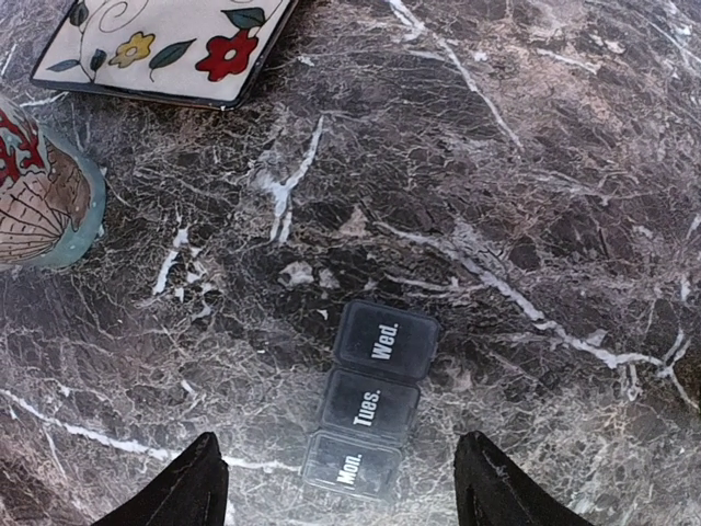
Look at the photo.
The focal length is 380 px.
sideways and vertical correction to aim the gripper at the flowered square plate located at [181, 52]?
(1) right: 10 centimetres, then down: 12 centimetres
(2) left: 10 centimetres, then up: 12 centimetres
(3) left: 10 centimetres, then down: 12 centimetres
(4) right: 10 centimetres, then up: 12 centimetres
(2)
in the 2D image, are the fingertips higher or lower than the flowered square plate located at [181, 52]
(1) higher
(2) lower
(2)
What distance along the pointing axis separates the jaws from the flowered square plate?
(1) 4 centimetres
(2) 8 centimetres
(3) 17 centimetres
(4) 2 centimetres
(3)
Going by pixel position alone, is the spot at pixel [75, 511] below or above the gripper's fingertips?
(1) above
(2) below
(2)
